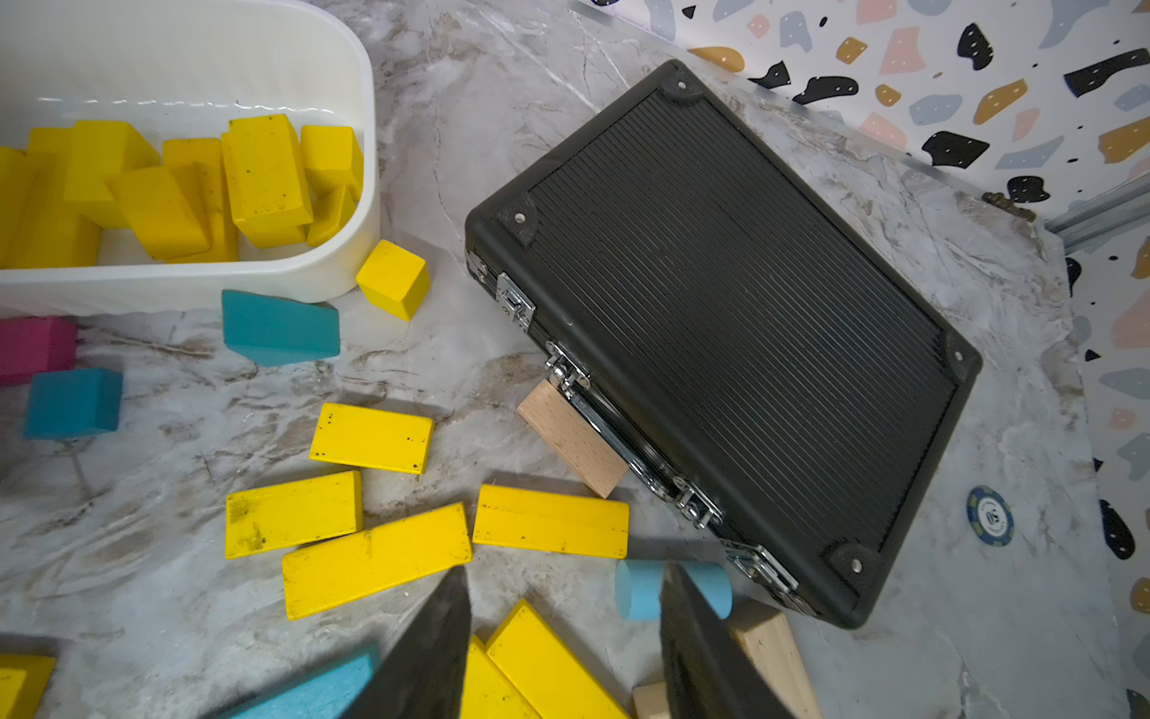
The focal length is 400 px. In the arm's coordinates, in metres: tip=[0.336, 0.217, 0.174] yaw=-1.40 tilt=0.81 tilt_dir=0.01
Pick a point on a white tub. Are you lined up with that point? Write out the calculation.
White tub: at (169, 66)
Where the gripper would land if lowered straight down: (526, 541)
Error right in the picture ≈ -0.231 m
Error up in the picture ≈ 0.254 m
Picture right, in the arm's axes = (cos(yaw), sin(yaw)) = (cos(-1.40), sin(-1.40)) = (0.170, -0.985)
Picture up, in the arm's axes = (-sin(yaw), cos(yaw)) = (0.985, 0.170)
Move = error right × picture right + error up × picture up = -0.231 × (0.170, -0.985) + 0.254 × (0.985, 0.170) = (0.211, 0.271) m
Goal = tip + move = (0.336, 0.217) + (0.211, 0.271) = (0.547, 0.488) m
Length of the move = √(0.211² + 0.271²) = 0.343 m
Lined up (within 0.02 m)? 0.343 ≥ 0.02, so no
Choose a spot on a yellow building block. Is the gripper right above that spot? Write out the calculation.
Yellow building block: at (365, 562)
Where the gripper would land if lowered straight down: (526, 541)
Error right in the picture ≈ -0.085 m
Error up in the picture ≈ -0.009 m
Picture right, in the arm's axes = (cos(yaw), sin(yaw)) = (cos(-1.40), sin(-1.40)) = (0.170, -0.985)
Picture up, in the arm's axes = (-sin(yaw), cos(yaw)) = (0.985, 0.170)
Move = error right × picture right + error up × picture up = -0.085 × (0.170, -0.985) + (-0.009) × (0.985, 0.170) = (-0.023, 0.082) m
Goal = tip + move = (0.336, 0.217) + (-0.023, 0.082) = (0.313, 0.299) m
Length of the move = √((-0.023)² + 0.082²) = 0.085 m
Lined up (within 0.02 m)? 0.085 ≥ 0.02, so no
